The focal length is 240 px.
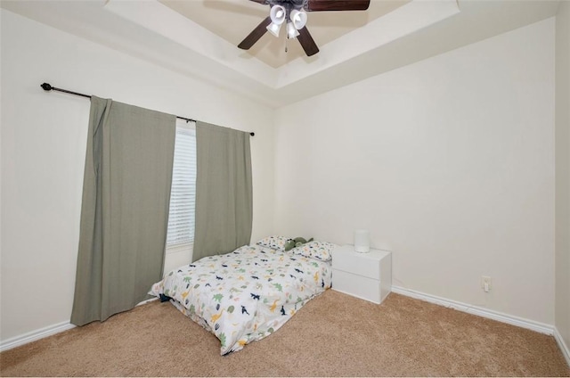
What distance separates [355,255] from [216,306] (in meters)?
1.42

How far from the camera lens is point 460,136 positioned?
221cm

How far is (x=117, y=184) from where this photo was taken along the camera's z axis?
7.10ft

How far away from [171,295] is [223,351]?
2.94 ft

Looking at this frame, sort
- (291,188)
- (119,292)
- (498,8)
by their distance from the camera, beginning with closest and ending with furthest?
(498,8) < (119,292) < (291,188)

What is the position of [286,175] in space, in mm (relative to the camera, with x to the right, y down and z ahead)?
(20, -211, 3637)

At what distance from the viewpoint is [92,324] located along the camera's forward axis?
1986 mm

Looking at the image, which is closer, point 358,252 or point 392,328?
point 392,328

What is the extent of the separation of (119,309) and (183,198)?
46.6 inches

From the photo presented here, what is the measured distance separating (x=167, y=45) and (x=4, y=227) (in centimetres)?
193

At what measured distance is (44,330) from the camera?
185 centimetres

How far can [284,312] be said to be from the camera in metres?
2.03

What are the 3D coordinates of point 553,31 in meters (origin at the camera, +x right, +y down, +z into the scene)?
(2.07, -1.21, 1.84)

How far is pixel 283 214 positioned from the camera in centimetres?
367

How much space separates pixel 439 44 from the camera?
217 centimetres

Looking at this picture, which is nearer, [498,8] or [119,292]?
[498,8]

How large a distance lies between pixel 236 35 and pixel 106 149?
170cm

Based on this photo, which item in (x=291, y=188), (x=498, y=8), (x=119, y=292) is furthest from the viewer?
(x=291, y=188)

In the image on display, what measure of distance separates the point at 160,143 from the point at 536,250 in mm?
3448

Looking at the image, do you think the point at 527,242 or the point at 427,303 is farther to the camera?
the point at 427,303

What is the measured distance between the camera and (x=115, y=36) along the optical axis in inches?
82.0

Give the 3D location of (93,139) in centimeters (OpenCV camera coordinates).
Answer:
(-166, -43, 207)

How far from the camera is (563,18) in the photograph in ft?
5.48
